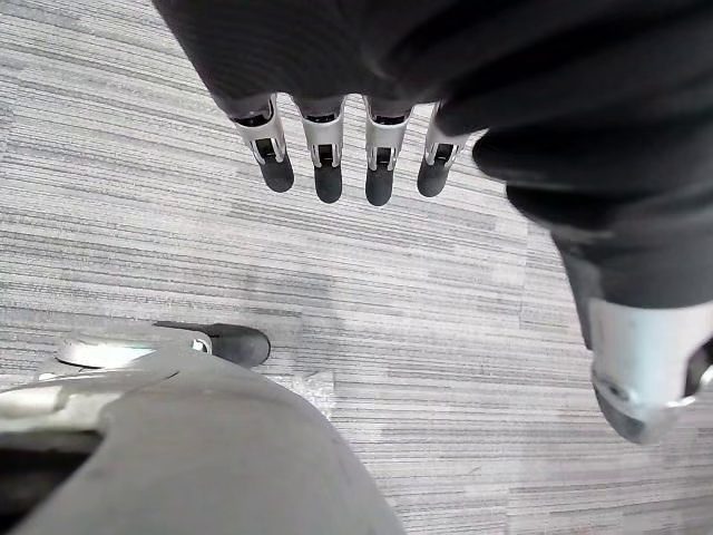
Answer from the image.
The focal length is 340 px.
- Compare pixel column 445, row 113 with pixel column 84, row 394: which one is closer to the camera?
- pixel column 445, row 113
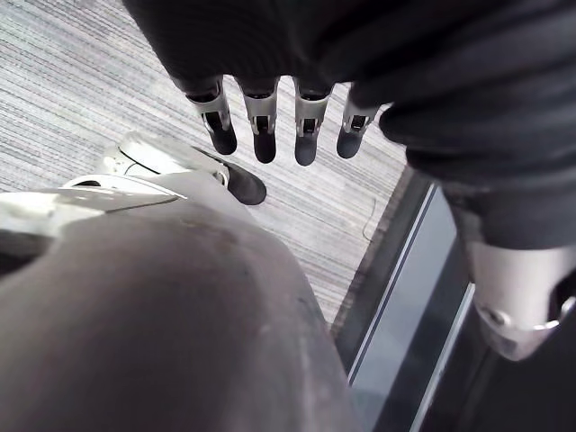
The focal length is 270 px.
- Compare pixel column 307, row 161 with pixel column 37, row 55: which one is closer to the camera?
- pixel column 307, row 161
